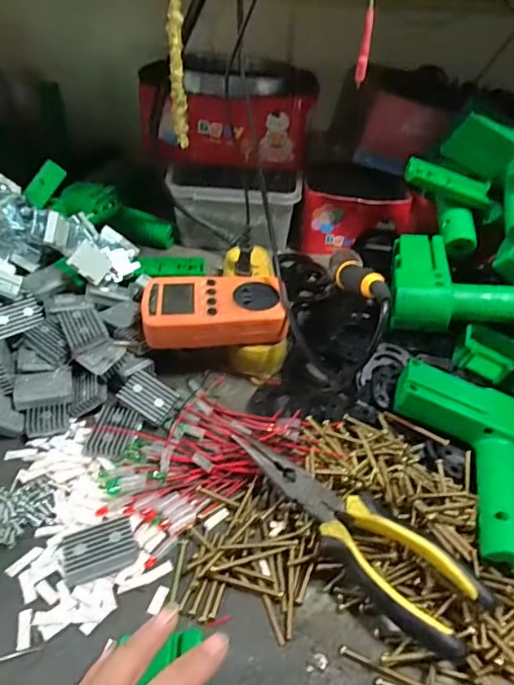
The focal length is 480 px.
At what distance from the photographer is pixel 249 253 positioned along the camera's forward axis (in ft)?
1.663

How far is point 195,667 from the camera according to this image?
0.227 m

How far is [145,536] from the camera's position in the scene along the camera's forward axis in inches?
13.41

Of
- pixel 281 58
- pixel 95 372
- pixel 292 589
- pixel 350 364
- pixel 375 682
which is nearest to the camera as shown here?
pixel 375 682

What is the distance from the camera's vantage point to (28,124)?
30.95 inches

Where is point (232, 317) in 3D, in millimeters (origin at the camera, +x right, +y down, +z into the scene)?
(-21, -21, 416)

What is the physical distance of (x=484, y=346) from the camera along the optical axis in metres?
0.463

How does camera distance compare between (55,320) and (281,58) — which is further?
(281,58)

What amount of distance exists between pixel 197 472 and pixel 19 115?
684 millimetres

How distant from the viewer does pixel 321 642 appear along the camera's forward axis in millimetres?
297

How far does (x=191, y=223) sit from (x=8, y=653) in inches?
18.44

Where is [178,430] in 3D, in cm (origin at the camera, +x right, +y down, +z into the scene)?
(-6.6, 7.3, 40.4)

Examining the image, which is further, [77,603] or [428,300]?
[428,300]

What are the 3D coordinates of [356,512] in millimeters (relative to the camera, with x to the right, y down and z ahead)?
(65, 111, 316)

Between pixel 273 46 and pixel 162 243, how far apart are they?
12.24 inches

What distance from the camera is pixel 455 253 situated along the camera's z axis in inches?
20.20

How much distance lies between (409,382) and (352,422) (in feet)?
0.185

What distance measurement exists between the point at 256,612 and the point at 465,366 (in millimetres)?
280

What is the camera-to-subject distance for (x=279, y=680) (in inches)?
11.01

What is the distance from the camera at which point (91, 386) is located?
16.38 inches

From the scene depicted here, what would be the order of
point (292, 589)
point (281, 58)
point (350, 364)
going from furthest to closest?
point (281, 58) > point (350, 364) > point (292, 589)

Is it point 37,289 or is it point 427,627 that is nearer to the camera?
point 427,627

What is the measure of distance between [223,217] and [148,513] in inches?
15.41
